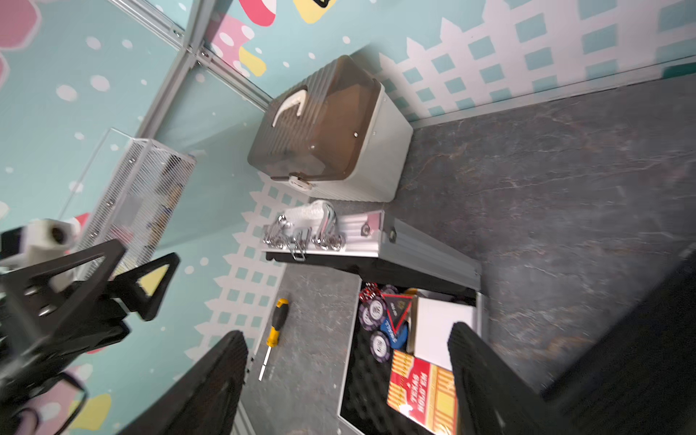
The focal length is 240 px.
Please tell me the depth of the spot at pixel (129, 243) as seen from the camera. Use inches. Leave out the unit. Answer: 17.0
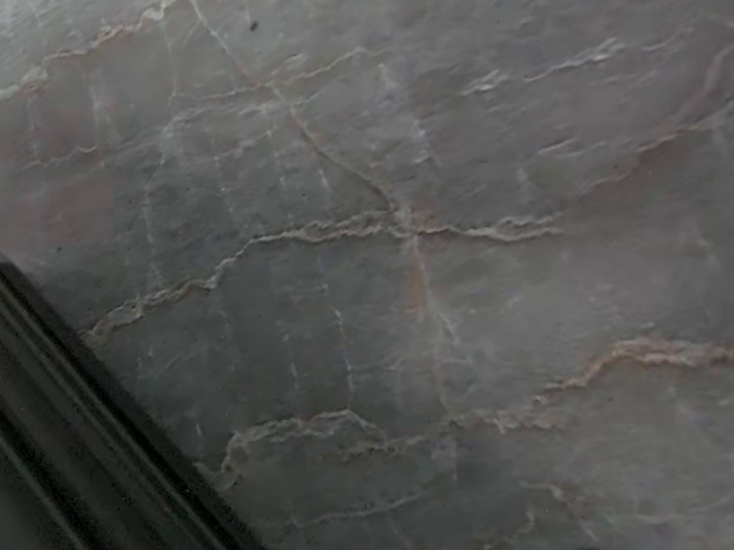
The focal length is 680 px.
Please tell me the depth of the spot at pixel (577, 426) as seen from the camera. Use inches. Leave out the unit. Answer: 5.4
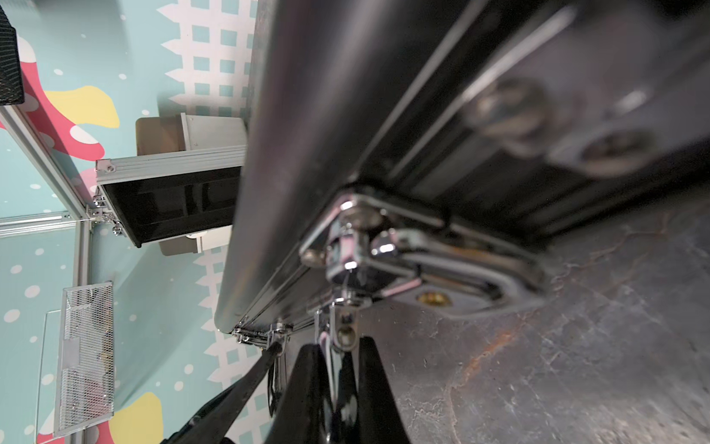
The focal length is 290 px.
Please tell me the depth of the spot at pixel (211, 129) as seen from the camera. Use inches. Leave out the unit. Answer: 23.3
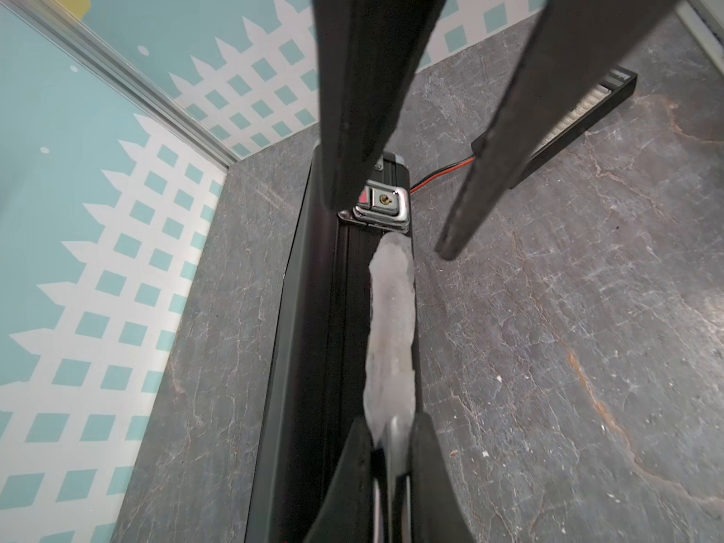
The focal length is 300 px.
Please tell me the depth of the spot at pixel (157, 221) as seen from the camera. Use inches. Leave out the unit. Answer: 22.7
